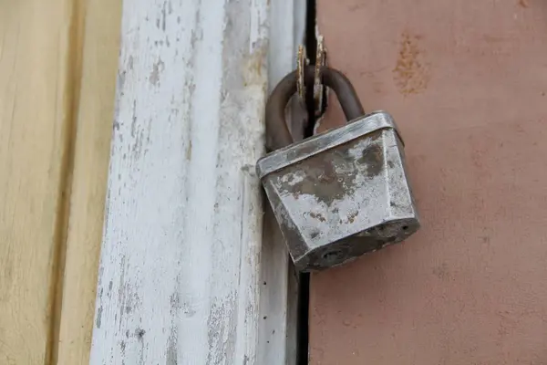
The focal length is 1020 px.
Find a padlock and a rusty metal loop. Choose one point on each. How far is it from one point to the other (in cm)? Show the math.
Padlock: at (336, 181), depth ~ 50.8 cm
Rusty metal loop: at (290, 88), depth ~ 55.5 cm
Difference in the image plane ~ 5.5 cm
Depth difference = 55.5 - 50.8 = 4.7 cm
Straight-line distance = sqrt(difference in the image plane**2 + depth difference**2) = sqrt(5.5**2 + 4.7**2) = 7.2 cm
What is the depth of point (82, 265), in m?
0.57
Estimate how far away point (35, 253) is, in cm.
57.7
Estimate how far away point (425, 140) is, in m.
0.55
